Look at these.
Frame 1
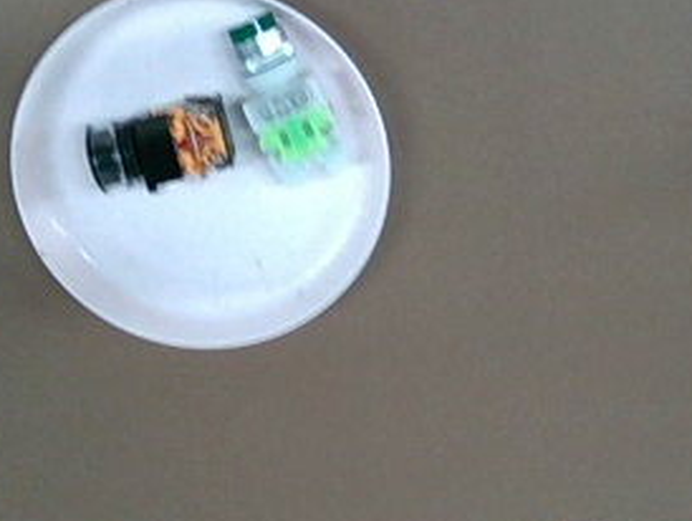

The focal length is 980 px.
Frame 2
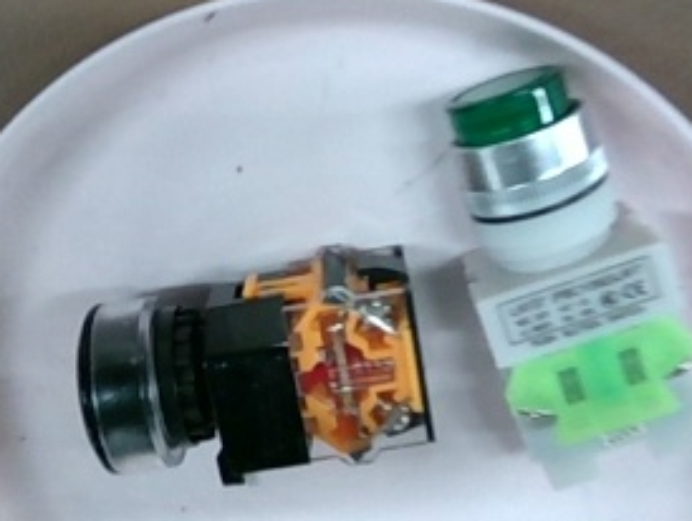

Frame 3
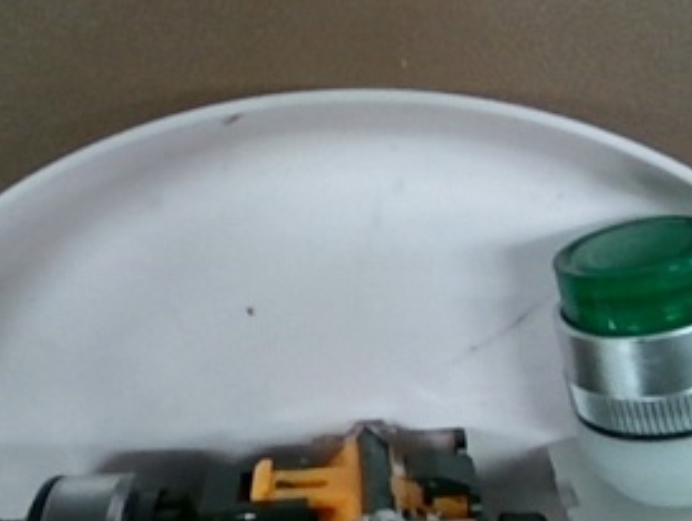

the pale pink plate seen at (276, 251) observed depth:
5.8 in
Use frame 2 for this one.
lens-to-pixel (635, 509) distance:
8.9 in
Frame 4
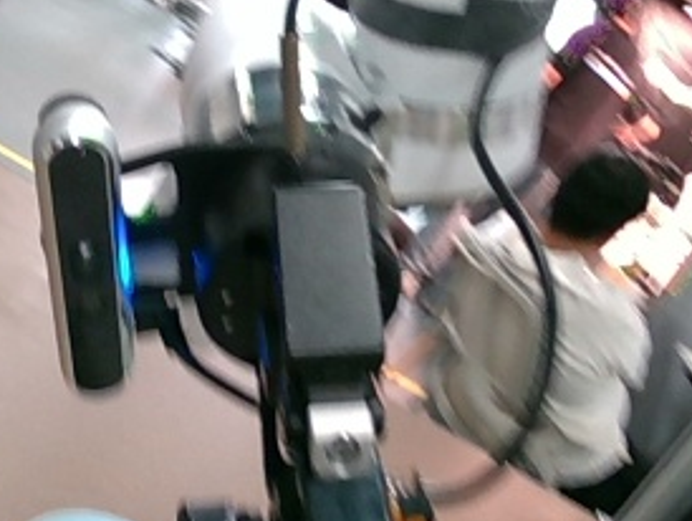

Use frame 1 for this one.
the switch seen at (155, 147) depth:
18.1 in
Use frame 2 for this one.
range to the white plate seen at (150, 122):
7.9 in
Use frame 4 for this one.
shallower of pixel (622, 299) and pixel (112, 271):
pixel (112, 271)
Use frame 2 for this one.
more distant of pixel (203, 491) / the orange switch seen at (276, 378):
pixel (203, 491)
